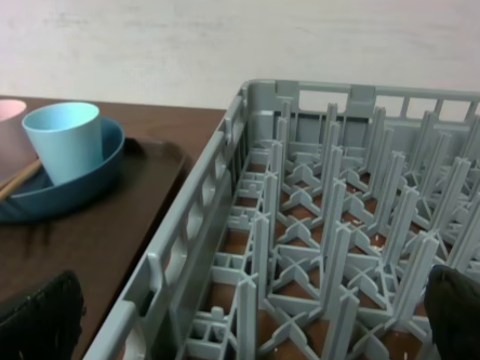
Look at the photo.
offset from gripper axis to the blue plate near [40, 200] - Left: 19.8 cm, then down: 9.4 cm.
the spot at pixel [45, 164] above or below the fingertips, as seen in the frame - Above.
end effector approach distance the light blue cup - 26.5 cm.
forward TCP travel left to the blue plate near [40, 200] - 21.9 cm.
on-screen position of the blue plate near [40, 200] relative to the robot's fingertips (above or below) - Above.
